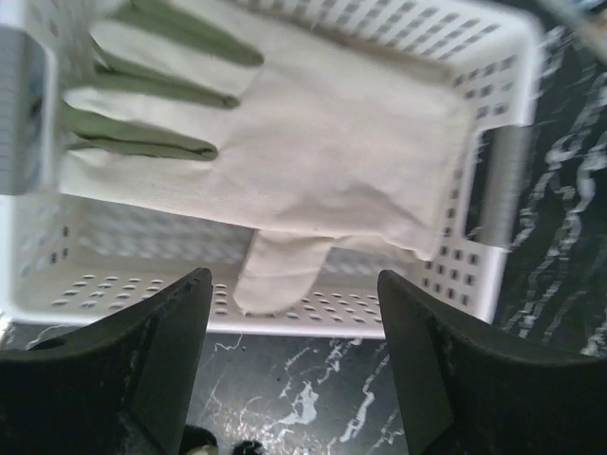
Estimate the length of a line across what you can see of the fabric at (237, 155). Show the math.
True size ≈ 25.2 cm
Edges: (69, 90), (440, 234)
Size in pixels = √((440 - 69)² + (234 - 90)²) = 398 px
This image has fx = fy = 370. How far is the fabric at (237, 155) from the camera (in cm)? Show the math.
Distance from the camera = focal length · true size / size in pixels = 370 · 25.2 / 398 = 23.4 cm
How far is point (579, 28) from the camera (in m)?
0.331
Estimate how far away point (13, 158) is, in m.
0.187
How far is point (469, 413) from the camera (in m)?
0.072
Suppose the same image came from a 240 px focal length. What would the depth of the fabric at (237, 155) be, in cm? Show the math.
Distance from the camera = focal length · true size / size in pixels = 240 · 25.2 / 398 = 15.2 cm
